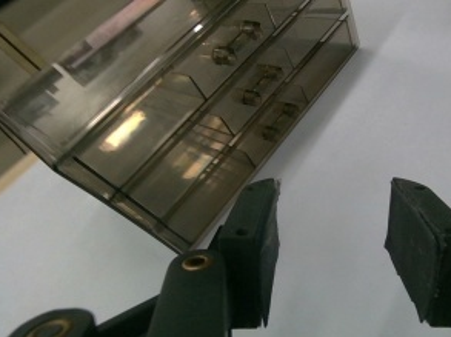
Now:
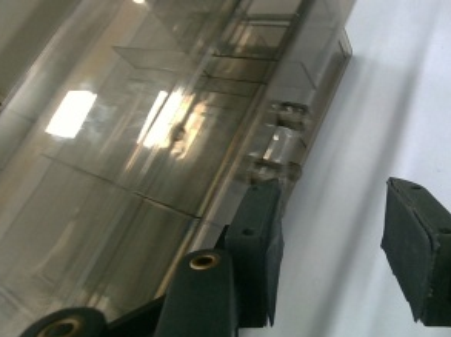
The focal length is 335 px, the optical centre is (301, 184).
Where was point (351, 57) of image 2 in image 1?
[358, 50]
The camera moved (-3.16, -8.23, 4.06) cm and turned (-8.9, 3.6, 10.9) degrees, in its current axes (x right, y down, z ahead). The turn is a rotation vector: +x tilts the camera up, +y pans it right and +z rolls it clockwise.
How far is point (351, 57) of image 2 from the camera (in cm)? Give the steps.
In image 1: (358, 50)
Lens distortion: small
Without the rotation = (358, 50) rotated by (8.9, -3.6, -10.9) degrees = (307, -21)
Shift in y = -21 - 57 = -78 px
Pixels from centre = -21 - 184 = -205 px
Depth = (focal length * move down - pixels from centre * move ahead) / shift = (335 * (-8.23) - (-205) * 4.06) / (-78) = (-2757.05 - (-832.3)) / (-78) = -1924.75 / (-78) = 24.7 cm
